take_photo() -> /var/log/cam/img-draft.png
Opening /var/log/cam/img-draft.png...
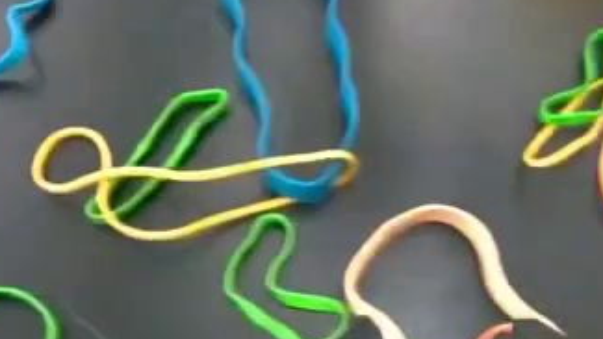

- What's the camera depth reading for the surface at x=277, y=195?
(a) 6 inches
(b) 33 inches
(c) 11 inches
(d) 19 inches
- c
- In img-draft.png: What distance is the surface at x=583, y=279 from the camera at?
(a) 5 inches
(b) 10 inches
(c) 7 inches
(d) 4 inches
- b
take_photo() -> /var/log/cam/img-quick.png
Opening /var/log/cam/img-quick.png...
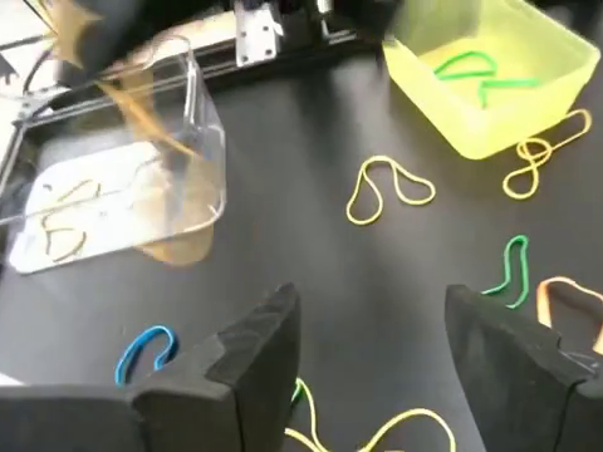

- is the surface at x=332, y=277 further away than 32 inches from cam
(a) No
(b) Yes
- a
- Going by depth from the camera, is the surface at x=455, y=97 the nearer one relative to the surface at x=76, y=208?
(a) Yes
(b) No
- a
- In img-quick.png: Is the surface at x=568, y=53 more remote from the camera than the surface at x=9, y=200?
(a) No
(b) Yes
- a
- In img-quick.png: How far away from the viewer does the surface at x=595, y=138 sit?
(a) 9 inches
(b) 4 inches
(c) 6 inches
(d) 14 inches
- d
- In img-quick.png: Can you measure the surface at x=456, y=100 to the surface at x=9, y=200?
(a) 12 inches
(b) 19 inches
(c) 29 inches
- b
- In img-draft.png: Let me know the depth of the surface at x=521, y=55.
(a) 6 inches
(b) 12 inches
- b
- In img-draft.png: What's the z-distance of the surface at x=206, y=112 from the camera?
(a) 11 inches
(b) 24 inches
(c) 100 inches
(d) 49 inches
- a
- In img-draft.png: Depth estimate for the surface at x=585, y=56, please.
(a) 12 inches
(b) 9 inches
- a
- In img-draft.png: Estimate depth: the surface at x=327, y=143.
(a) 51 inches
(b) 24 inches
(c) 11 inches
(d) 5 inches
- c
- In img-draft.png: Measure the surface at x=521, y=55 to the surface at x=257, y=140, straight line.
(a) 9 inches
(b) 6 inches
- b
